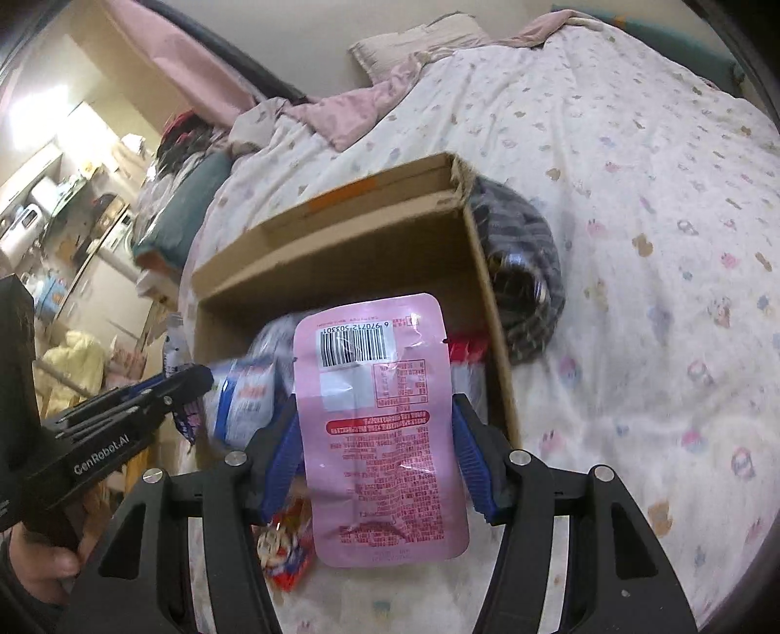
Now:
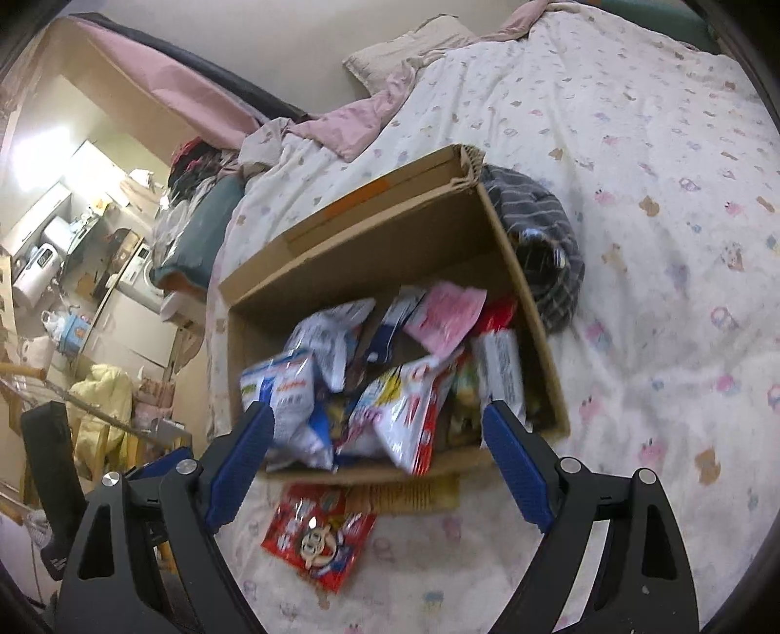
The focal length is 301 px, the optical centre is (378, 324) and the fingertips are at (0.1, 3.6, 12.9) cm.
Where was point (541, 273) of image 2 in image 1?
[519, 299]
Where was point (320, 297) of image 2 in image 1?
[291, 299]
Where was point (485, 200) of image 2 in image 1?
[470, 223]
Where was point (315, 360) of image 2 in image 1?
[278, 368]
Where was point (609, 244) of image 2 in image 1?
[594, 278]
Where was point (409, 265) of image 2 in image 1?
[384, 275]
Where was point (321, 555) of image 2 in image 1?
[275, 555]
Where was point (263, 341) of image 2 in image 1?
[231, 336]
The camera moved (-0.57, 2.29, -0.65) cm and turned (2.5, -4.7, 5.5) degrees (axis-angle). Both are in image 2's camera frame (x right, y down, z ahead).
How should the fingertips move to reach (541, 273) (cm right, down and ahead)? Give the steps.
In image 1: (519, 299)
Lens distortion: too large to triangulate
Estimated depth ≈ 23.6 cm
Right of the camera ≈ 14.5 cm
Down from the camera ≈ -4.6 cm
Offset = (right, down, depth) − fingertips = (14.5, -4.6, 23.6) − (0.1, 3.6, 12.9) = (14.4, -8.2, 10.7) cm
Is that point where the fingertips would close? no
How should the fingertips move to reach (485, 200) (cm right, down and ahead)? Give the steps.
In image 1: (470, 223)
Lens distortion: too large to triangulate
Estimated depth ≈ 18.7 cm
Right of the camera ≈ 7.5 cm
Down from the camera ≈ -8.7 cm
Offset = (right, down, depth) − fingertips = (7.5, -8.7, 18.7) − (0.1, 3.6, 12.9) = (7.4, -12.3, 5.8) cm
Is that point where the fingertips would close? no
